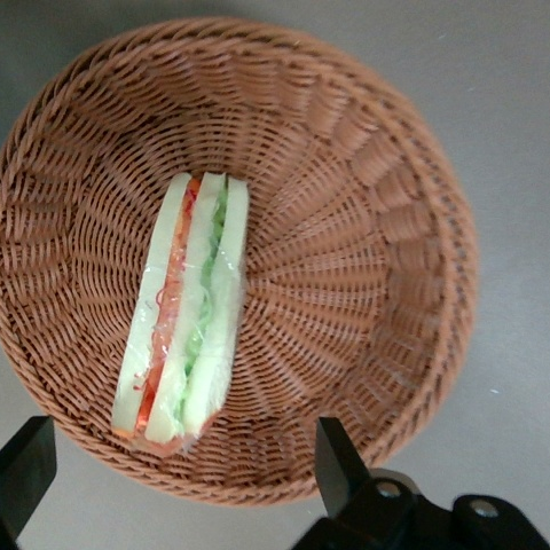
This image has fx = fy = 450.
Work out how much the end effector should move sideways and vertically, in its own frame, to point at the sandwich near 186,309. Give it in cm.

0.6 centimetres to the left, 2.6 centimetres up

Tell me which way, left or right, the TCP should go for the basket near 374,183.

Right

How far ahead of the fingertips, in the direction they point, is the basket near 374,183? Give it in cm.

10.5 centimetres

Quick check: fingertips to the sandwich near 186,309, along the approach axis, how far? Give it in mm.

72 millimetres

